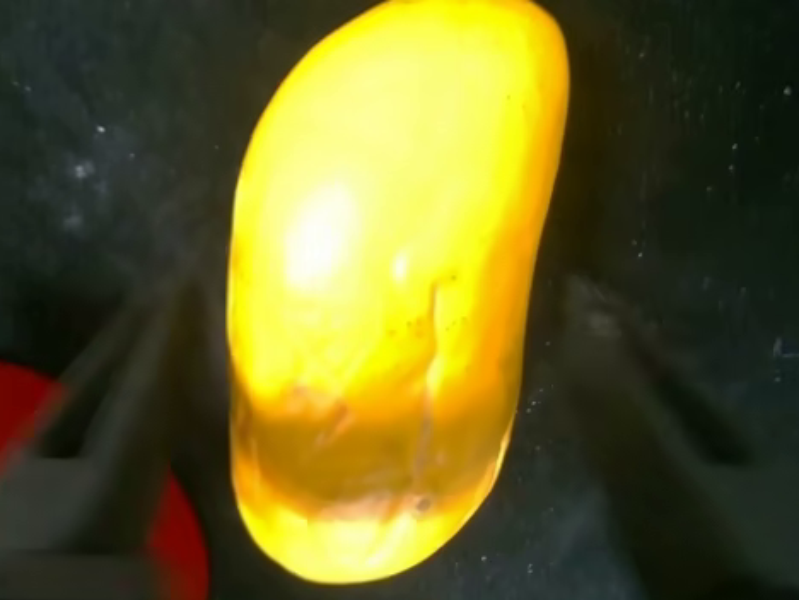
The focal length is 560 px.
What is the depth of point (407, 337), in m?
0.083
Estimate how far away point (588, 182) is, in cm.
11.7
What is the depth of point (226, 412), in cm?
15.1
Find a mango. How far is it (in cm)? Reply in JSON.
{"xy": [386, 274], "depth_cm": 8.1}
